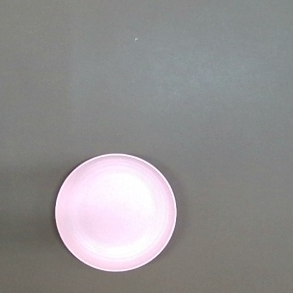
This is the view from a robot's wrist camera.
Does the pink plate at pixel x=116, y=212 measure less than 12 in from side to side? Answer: yes
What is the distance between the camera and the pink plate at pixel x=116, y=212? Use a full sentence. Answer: By my estimate, the pink plate at pixel x=116, y=212 is 25.4 in from the camera.
